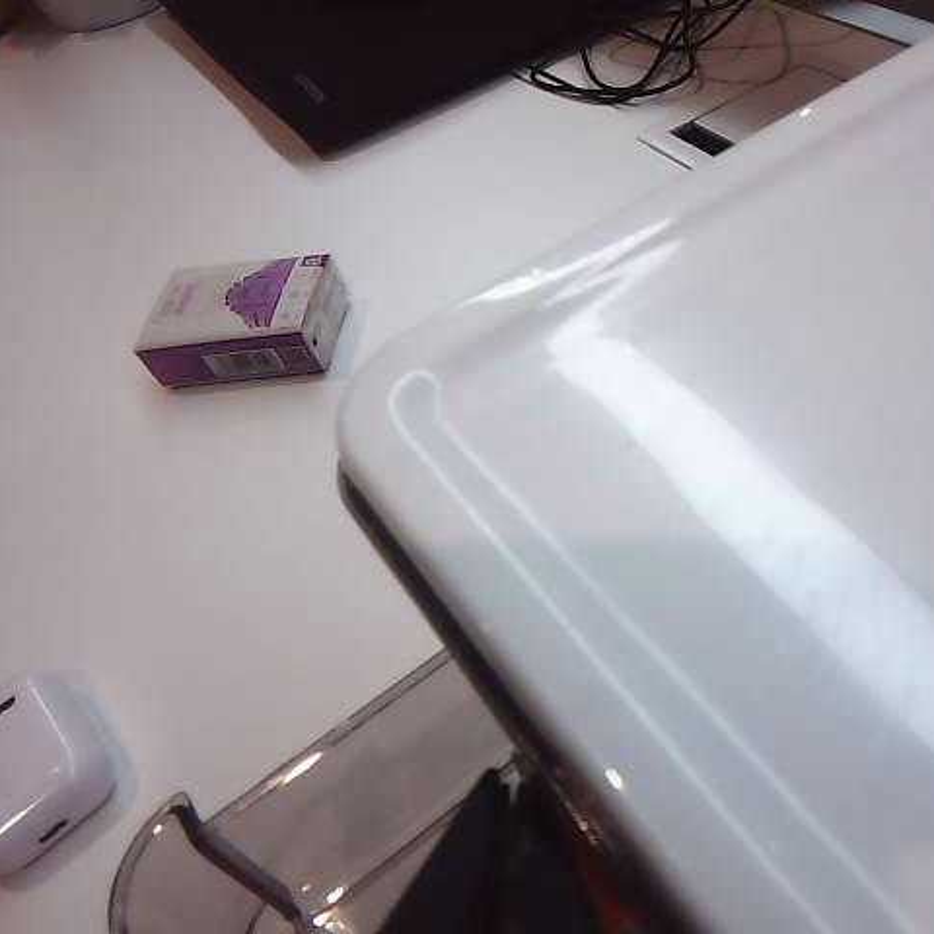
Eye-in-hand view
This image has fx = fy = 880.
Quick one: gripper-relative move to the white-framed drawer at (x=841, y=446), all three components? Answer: Right by 4 centimetres / up by 3 centimetres / forward by 3 centimetres
